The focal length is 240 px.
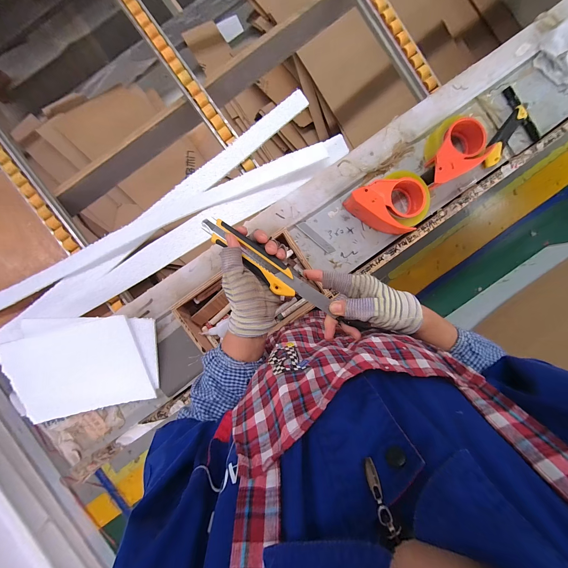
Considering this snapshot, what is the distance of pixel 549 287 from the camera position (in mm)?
1041

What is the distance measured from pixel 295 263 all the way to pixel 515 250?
1.574m

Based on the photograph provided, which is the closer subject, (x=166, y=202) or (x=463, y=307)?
(x=166, y=202)

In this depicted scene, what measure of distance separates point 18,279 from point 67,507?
59.71 inches

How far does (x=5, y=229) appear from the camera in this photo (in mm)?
554

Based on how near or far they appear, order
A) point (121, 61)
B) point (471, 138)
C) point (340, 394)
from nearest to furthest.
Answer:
point (340, 394)
point (471, 138)
point (121, 61)

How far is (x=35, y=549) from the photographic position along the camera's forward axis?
44.39 inches

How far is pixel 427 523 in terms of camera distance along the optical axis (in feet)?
0.415

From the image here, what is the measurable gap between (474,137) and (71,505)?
229.6 cm

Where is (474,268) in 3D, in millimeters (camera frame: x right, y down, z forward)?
(1094, -87, 1387)

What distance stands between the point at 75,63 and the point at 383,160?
5.936 feet

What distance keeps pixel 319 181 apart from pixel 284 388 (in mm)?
430

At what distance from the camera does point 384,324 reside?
0.957ft

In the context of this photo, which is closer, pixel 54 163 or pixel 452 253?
pixel 54 163

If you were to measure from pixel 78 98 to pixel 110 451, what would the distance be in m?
1.241

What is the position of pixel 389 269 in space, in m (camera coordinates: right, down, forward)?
(0.576, -0.077, 1.321)

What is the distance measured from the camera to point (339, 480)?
0.547 feet

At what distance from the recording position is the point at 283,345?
0.934 feet

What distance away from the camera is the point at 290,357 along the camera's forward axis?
0.858ft

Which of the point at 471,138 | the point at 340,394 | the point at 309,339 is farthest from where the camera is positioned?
the point at 471,138

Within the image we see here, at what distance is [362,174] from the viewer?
20.58 inches

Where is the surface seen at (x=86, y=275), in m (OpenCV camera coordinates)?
(-0.444, -0.019, 0.543)
